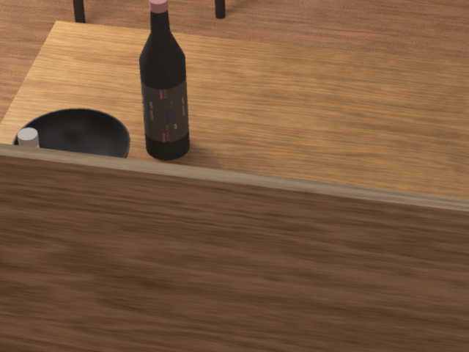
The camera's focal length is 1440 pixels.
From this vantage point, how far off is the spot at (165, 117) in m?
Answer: 2.40
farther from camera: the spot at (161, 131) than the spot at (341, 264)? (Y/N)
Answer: Y
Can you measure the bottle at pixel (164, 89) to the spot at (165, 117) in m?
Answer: 0.06
